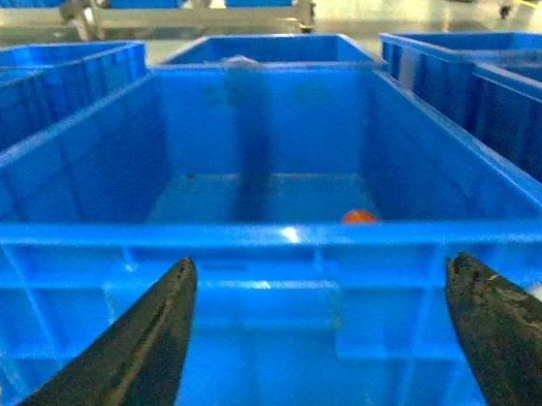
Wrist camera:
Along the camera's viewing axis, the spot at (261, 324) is 0.17 metres out.
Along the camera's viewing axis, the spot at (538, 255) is 0.17 metres out.
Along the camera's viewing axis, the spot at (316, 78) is 0.54 metres out.
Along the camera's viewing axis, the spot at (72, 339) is 0.20 metres out.
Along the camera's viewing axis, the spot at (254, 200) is 0.54 metres out.
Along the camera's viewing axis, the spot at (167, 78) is 0.54 metres out.
